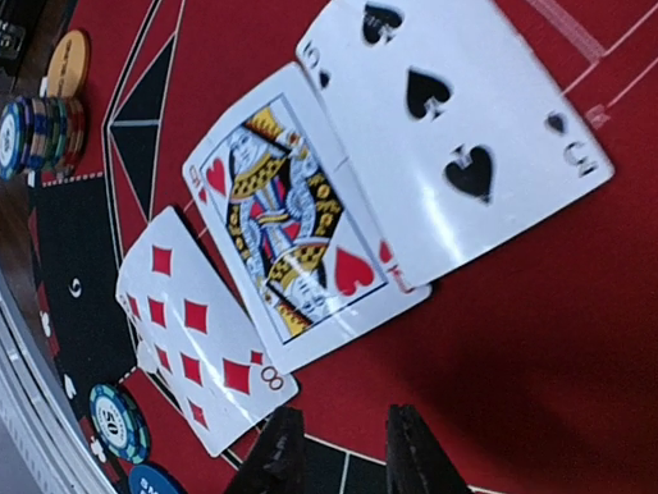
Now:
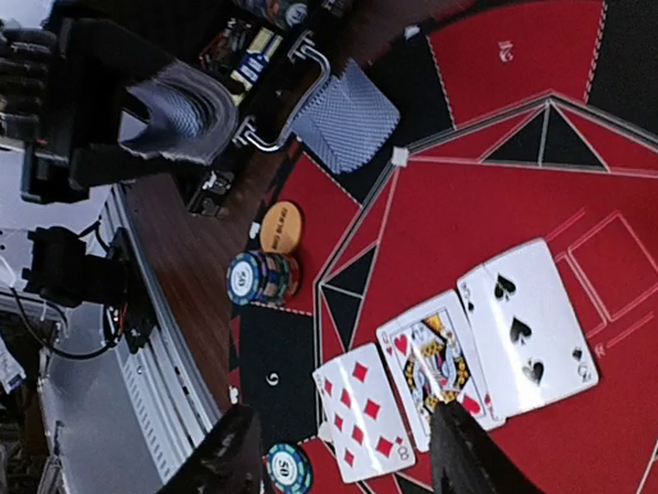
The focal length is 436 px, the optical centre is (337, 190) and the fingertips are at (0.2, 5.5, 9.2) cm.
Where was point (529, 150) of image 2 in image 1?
out of view
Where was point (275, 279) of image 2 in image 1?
[46, 128]
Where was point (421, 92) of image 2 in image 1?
out of view
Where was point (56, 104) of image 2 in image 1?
out of view
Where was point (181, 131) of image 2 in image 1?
out of view
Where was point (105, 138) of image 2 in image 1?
out of view
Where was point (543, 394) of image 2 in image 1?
[501, 217]
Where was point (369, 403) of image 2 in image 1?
[189, 308]
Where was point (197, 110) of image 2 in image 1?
out of view
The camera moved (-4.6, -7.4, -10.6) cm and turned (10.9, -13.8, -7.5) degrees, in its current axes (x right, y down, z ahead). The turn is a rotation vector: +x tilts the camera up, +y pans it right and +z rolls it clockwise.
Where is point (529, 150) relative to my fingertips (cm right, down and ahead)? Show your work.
Match in image 1: out of view, so can't triangulate
Depth by eye ≈ 24.1 cm
Right of the camera ≈ 11.4 cm
Down from the camera ≈ -2.4 cm
Offset = (right, down, depth) - fingertips = (11.4, -2.4, 24.1) - (0.2, 5.5, 9.2) = (11.2, -7.9, 14.9) cm
Between the fingers? no
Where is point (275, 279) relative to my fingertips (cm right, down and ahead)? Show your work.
Match in image 1: (46, 128)
Lens distortion: too large to triangulate
Depth by eye ≈ 31.5 cm
Right of the camera = (x - centre x) * depth / focal length = (275 - 337) * 31.5 / 436 = -4.5 cm
Down from the camera = (y - centre y) * depth / focal length = (279 - 190) * 31.5 / 436 = 6.4 cm
Offset = (right, down, depth) - fingertips = (-4.5, 6.4, 31.5) - (0.2, 5.5, 9.2) = (-4.7, 0.9, 22.3) cm
Between the fingers? no
